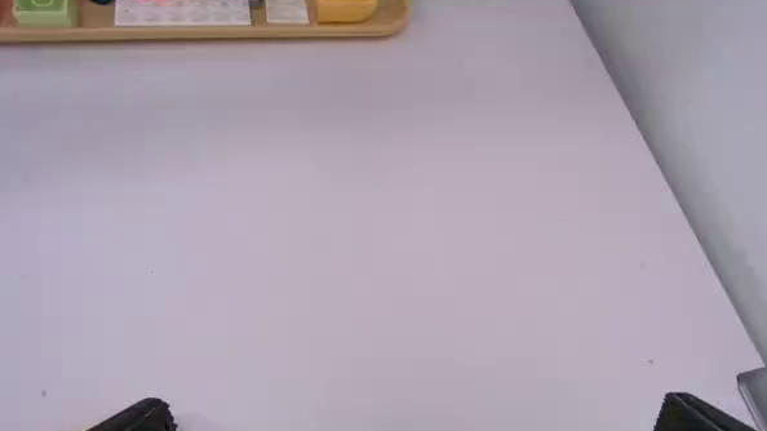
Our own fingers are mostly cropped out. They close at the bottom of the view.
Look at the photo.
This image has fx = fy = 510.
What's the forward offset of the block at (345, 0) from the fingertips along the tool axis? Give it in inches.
15.1 inches.

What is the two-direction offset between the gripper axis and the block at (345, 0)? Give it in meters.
Left by 0.059 meters; up by 0.069 meters.

